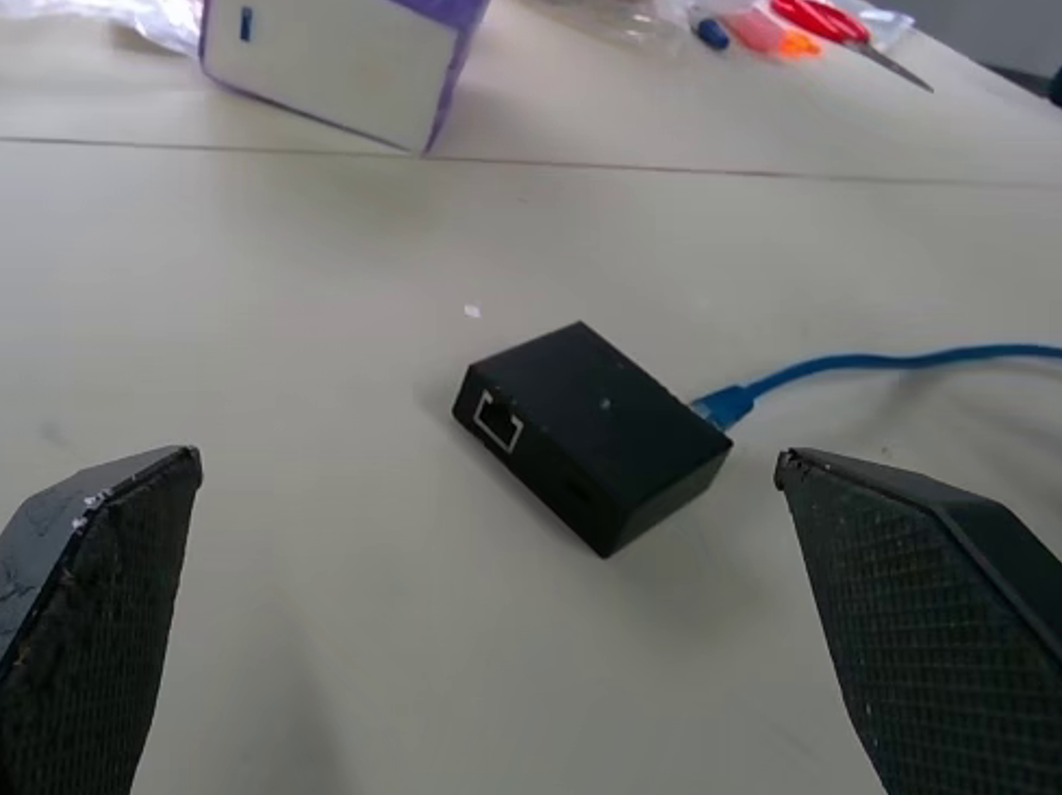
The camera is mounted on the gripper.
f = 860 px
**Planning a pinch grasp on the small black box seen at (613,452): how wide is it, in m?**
~0.053 metres

